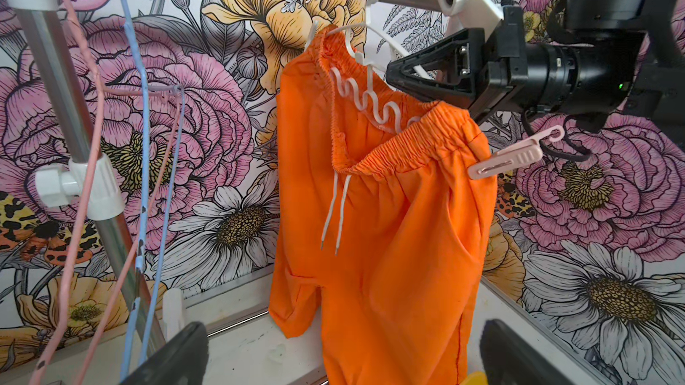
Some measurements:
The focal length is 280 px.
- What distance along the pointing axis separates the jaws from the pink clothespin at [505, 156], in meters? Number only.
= 0.15
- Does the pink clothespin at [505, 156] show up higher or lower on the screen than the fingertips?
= higher
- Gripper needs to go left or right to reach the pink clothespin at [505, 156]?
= right
